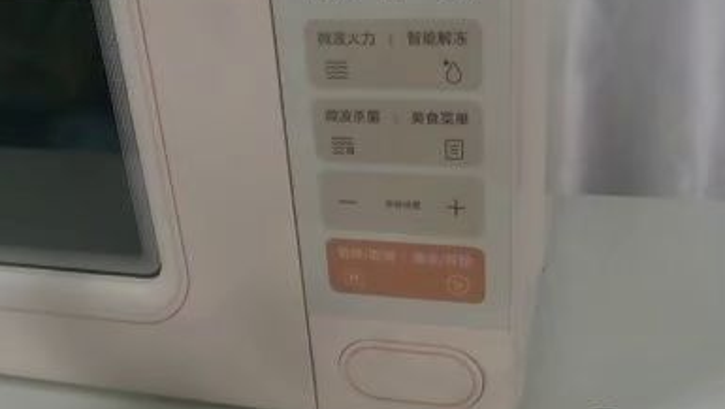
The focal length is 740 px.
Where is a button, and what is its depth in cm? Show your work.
Pixel: (388, 372)
Edge pixels: (342, 367), (483, 380)
Span in the image = √((483 - 342)² + (380 - 367)²) = 142 px
Physical span ≈ 5.6 cm
Distance = focal length · physical span / span in the image = 740 · 5.6 / 142 = 29.2 cm
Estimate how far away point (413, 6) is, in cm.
23.2
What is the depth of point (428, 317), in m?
0.276
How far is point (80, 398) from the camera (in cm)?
34.8
